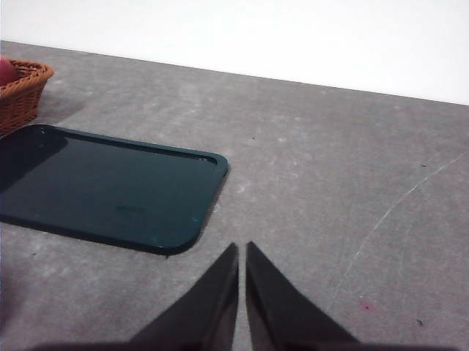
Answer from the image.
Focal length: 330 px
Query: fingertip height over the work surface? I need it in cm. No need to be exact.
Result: around 12cm
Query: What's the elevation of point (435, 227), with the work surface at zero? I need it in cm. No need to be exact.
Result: around 0cm
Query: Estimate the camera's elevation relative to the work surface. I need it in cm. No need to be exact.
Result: around 21cm
